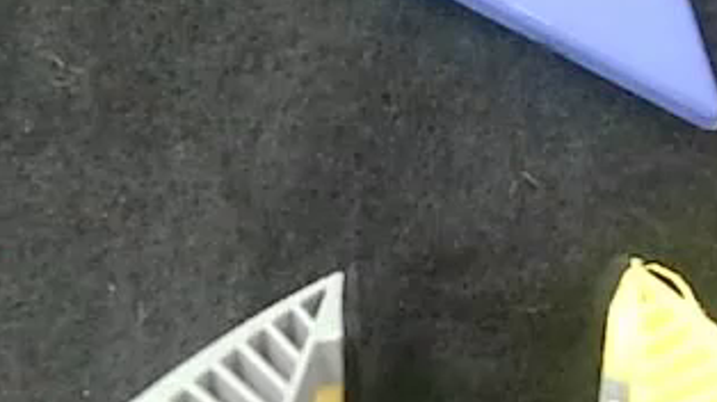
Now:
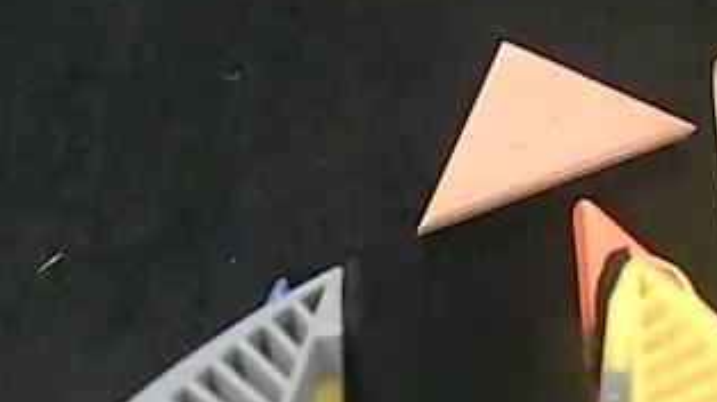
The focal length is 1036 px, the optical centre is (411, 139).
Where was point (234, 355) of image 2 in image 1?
on the gripper
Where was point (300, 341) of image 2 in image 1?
on the gripper
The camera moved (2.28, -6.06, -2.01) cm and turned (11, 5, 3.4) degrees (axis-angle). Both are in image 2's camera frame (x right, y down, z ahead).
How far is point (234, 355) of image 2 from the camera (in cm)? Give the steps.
Same point in image 1: it moves with the camera, so can't triangulate
Depth ≈ 11.2 cm
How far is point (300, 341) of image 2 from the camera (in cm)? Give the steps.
Same point in image 1: it moves with the camera, so can't triangulate
Depth ≈ 11.9 cm
